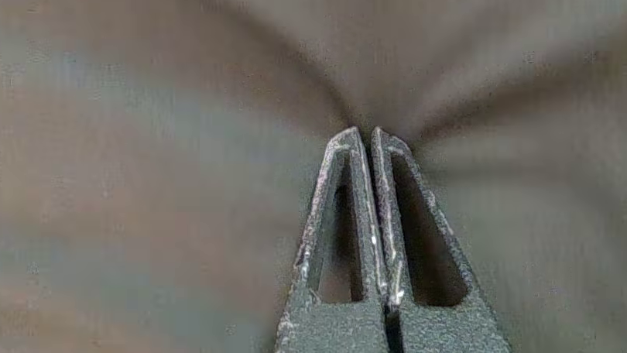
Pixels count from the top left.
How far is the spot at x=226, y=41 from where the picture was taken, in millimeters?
131 mm

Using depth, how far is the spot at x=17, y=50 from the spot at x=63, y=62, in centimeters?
1.3 cm

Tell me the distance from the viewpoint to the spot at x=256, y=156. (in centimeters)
13.6 cm

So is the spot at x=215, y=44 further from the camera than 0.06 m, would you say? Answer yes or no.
yes

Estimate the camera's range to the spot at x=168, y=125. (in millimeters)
140 mm

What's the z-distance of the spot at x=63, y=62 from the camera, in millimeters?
143 mm

